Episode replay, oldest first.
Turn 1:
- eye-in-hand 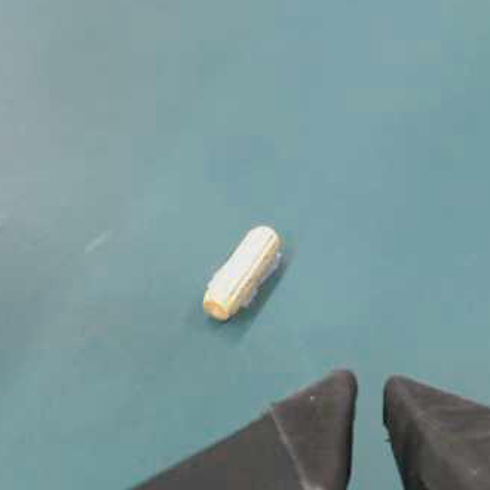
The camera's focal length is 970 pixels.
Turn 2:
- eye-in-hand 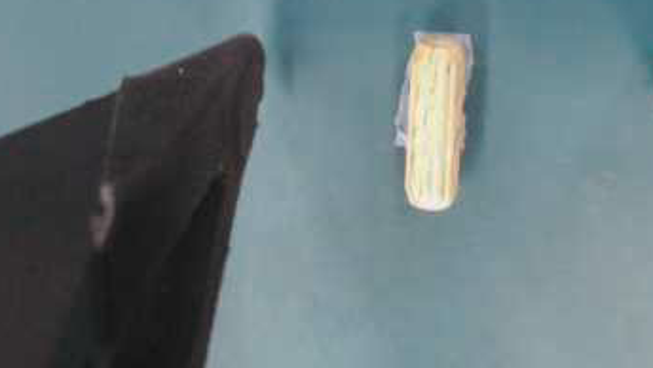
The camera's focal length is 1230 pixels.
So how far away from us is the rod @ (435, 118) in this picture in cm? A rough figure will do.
15 centimeters
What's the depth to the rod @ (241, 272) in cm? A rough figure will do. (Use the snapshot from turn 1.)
22 centimeters
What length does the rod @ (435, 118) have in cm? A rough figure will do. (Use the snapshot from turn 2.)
2 centimeters
